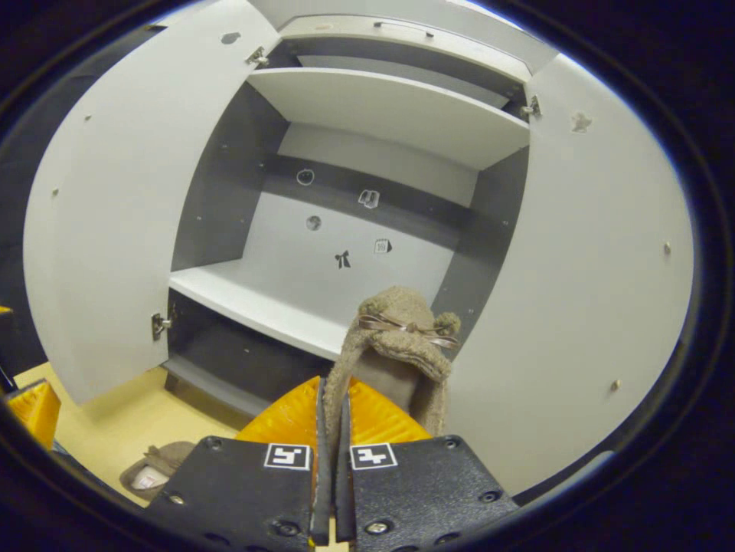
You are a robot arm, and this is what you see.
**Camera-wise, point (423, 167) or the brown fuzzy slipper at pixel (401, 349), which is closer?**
brown fuzzy slipper at pixel (401, 349)

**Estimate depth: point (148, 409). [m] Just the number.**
0.276

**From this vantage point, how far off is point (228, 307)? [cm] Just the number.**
30.8

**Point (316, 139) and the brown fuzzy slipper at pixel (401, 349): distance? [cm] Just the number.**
58.5

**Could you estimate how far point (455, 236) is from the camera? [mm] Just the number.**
532

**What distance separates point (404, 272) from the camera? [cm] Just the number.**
55.9

